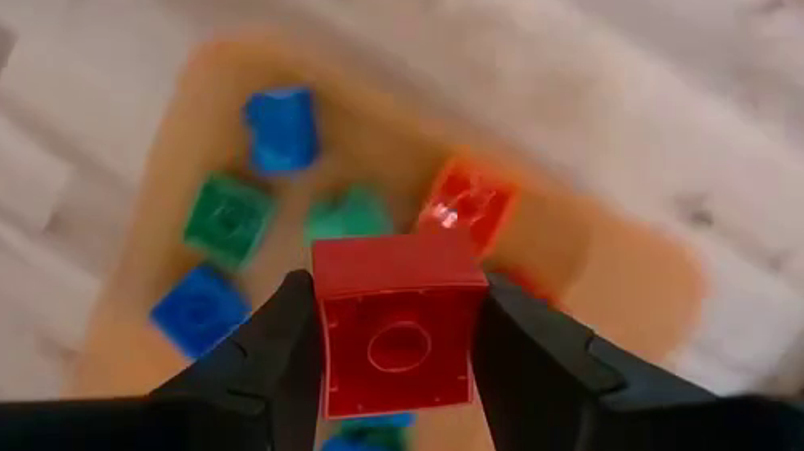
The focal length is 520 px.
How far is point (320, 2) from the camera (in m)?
0.225
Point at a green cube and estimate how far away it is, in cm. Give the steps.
Pixel: (230, 219)
Endpoints: (210, 258), (244, 184)
Size in the image = sqrt((244 - 210)**2 + (258 - 184)**2) = 81 px
True size ~ 3.6 cm
Distance = focal length * true size / size in the image = 520 * 3.6 / 81 = 23.1 cm
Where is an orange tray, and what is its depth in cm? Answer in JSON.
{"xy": [621, 280], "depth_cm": 23.9}
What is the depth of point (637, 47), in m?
0.219
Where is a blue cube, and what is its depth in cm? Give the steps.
Pixel: (201, 312)
Endpoints: (172, 341), (229, 284)
Size in the image = sqrt((229 - 172)**2 + (341 - 284)**2) = 81 px
True size ~ 3.7 cm
Distance = focal length * true size / size in the image = 520 * 3.7 / 81 = 23.8 cm
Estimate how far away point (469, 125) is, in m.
0.231
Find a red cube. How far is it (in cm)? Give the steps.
Pixel: (400, 284)
Endpoints: (396, 237), (411, 408)
Size in the image = sqrt((411 - 396)**2 + (408 - 237)**2) = 172 px
True size ~ 3.3 cm
Distance = focal length * true size / size in the image = 520 * 3.3 / 172 = 10.0 cm
